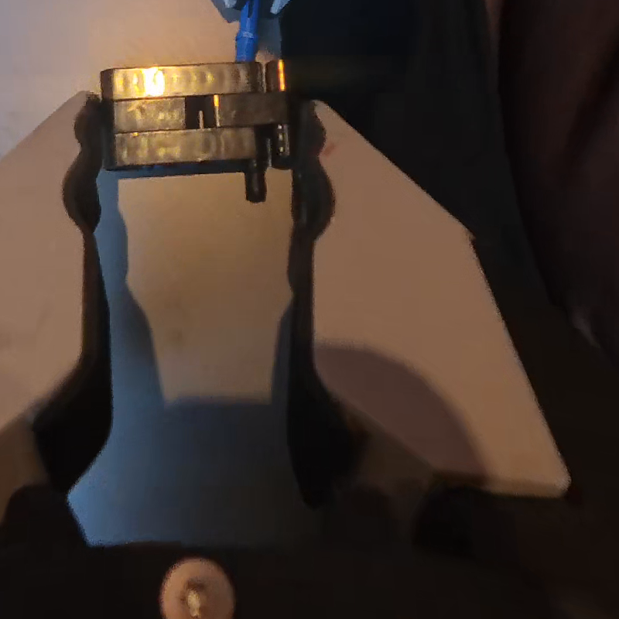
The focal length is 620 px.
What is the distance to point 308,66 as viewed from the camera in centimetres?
15.9

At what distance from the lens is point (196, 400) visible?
0.15 meters

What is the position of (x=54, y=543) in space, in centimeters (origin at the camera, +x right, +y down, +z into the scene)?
(-2.4, 2.0, 6.0)

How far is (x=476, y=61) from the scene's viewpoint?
0.24 m

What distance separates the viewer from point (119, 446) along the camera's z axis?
14.8 centimetres

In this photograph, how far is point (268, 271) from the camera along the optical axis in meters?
0.15

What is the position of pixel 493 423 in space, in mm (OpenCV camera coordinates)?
(19, 11, 76)

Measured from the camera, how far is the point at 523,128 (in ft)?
0.76

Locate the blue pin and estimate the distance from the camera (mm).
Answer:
(247, 25), 141 mm

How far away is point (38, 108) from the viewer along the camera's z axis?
0.14 m

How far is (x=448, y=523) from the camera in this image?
0.234 ft
